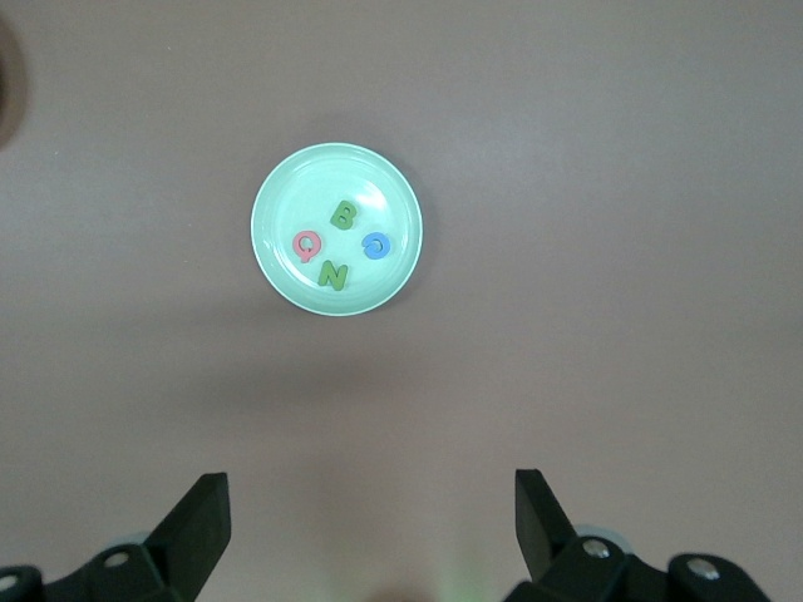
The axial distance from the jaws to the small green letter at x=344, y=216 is 43.0 cm.
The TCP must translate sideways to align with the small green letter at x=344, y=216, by 5.6 cm left.
